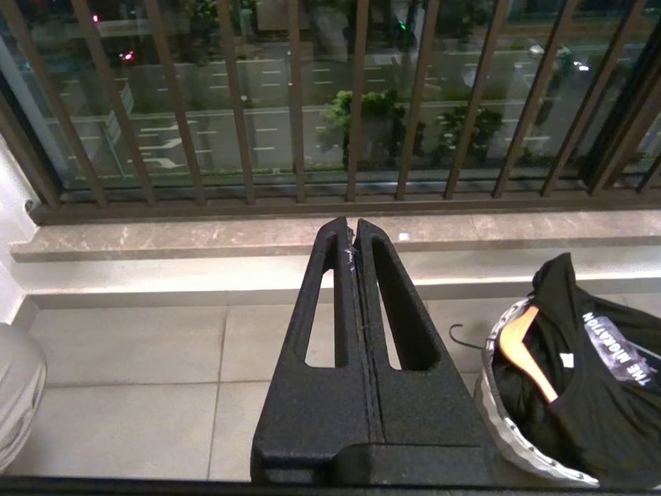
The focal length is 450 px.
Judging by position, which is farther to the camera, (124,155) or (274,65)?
(124,155)

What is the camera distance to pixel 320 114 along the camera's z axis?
989 mm

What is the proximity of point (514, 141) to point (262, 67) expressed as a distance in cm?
59.4

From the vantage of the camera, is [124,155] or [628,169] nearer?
[124,155]

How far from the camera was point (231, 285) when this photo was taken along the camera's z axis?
49.59 inches

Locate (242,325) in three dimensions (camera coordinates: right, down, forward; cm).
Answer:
(-25.1, 22.1, 127.3)

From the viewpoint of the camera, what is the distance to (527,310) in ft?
3.002

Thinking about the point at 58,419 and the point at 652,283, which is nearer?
the point at 58,419

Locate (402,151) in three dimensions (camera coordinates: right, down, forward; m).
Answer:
(0.167, -0.226, 1.055)

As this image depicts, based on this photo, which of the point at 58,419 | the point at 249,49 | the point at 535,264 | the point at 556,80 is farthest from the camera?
the point at 535,264

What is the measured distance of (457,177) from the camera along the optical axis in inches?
43.90

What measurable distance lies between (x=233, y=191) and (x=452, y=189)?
55.2cm

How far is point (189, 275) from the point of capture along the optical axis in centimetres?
122.4

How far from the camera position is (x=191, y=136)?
3.239 ft

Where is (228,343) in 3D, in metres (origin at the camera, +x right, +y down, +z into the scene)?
(-0.282, 0.265, 1.234)

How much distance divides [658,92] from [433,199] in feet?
1.679

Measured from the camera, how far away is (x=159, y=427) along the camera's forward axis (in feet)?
3.555

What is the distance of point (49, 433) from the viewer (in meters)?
1.067

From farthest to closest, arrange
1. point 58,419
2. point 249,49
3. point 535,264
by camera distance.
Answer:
point 535,264
point 58,419
point 249,49

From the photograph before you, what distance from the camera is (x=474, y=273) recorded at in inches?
50.31

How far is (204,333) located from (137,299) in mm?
225

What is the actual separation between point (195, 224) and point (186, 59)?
0.420 metres

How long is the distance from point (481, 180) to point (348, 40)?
519mm
